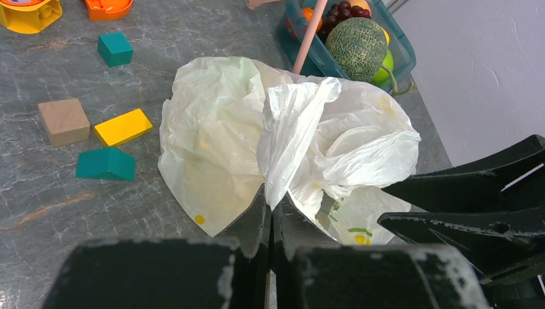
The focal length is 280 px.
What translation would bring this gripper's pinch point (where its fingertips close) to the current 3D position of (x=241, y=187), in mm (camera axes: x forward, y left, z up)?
(112, 31, -11)

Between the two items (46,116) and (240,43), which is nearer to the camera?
(46,116)

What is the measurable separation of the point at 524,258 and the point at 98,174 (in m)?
0.342

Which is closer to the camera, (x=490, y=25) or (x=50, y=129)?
(x=50, y=129)

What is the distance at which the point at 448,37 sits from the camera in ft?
2.550

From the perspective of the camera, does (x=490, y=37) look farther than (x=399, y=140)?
Yes

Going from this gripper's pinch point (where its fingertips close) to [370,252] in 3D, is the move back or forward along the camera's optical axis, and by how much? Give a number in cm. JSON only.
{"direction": "back", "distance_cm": 11.6}

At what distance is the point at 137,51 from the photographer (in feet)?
1.123

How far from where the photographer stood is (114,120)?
28.4cm

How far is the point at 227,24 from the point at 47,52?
252mm

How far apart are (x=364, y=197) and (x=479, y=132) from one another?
2.010 ft

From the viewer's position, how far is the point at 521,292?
0.200 metres

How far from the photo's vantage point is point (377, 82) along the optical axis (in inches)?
20.97

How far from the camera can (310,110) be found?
0.358 feet

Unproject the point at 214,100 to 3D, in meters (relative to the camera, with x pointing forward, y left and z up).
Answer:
(0.276, 0.062, 0.055)

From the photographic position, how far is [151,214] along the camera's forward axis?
28.3cm

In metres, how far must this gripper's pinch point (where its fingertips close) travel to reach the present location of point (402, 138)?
0.129

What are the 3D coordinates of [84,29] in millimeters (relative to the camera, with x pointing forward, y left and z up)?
(314, 220, 143)

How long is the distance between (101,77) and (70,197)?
5.34 inches

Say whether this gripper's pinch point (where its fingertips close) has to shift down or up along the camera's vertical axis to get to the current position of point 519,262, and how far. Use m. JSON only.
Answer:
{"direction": "down", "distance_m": 0.052}

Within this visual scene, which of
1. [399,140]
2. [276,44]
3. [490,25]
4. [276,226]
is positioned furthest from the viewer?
[490,25]

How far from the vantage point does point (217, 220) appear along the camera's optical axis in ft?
0.934

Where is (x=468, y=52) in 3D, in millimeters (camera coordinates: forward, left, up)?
(741, -516, 278)

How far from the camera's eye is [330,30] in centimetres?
56.0

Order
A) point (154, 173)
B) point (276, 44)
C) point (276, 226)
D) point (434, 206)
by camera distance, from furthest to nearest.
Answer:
point (276, 44) > point (154, 173) > point (434, 206) > point (276, 226)

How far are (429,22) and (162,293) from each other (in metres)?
1.002
